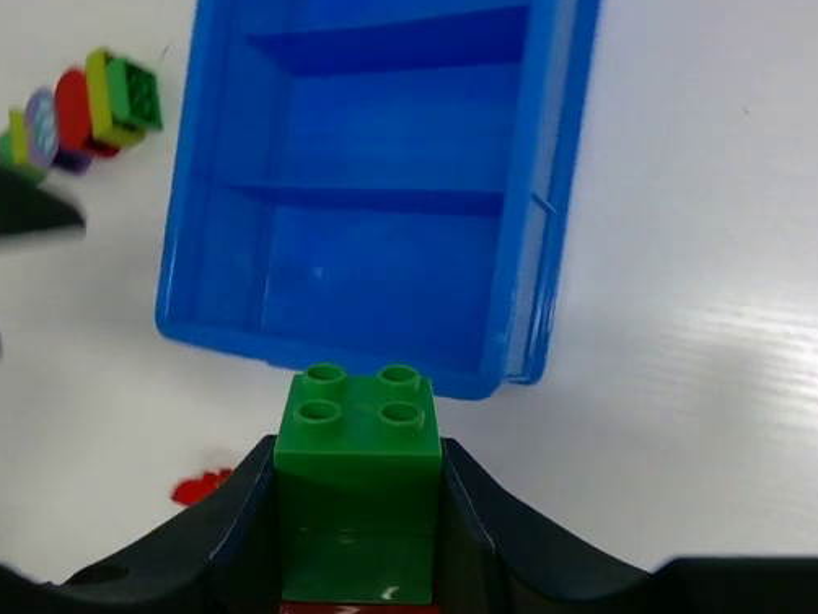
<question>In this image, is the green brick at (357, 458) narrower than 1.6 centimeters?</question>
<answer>no</answer>
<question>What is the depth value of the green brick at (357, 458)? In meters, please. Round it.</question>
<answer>0.12 meters</answer>
